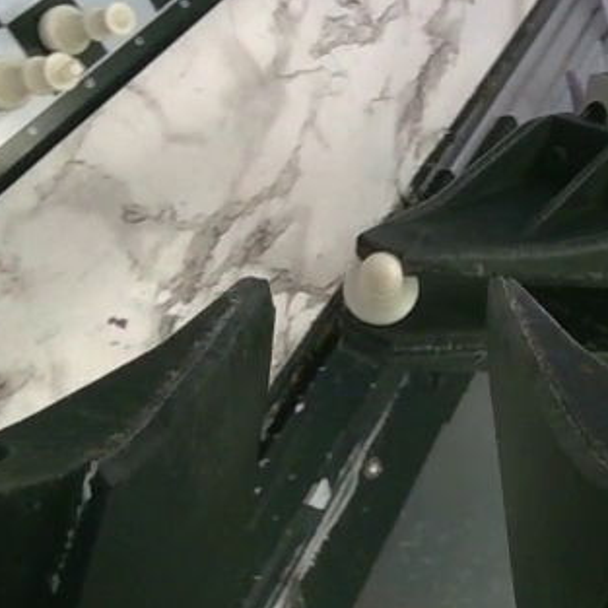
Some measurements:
| the pawn at pixel [379, 288] measured width | 0.6 inches |
